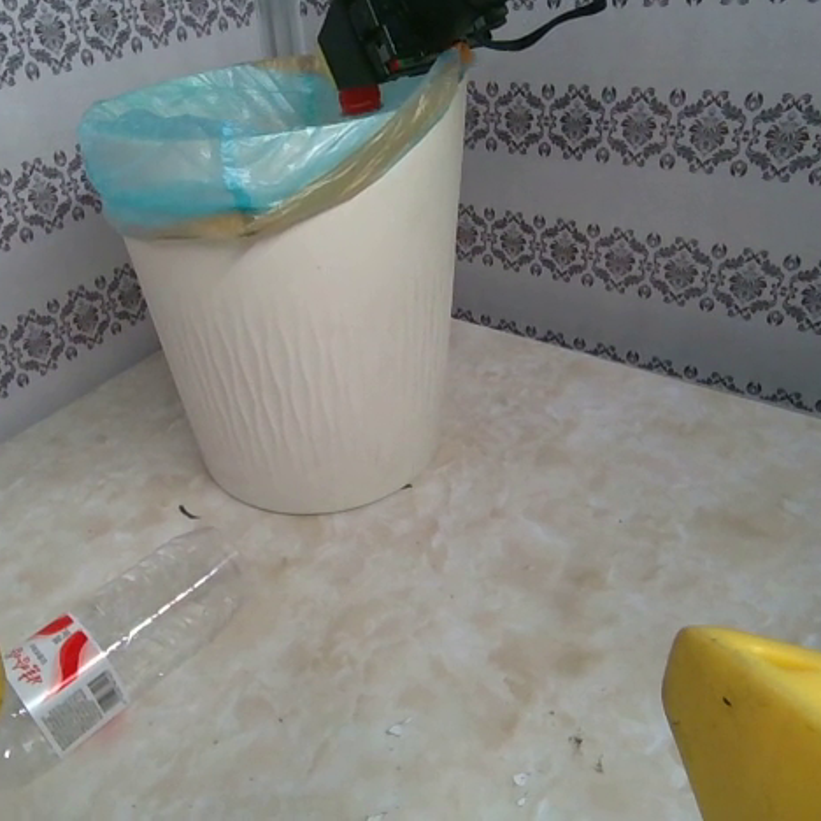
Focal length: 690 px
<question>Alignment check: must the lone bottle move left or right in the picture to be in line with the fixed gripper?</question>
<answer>right</answer>
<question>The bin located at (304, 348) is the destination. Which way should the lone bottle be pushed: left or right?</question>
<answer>right</answer>
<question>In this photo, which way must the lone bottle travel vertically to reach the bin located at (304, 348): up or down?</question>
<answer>up</answer>
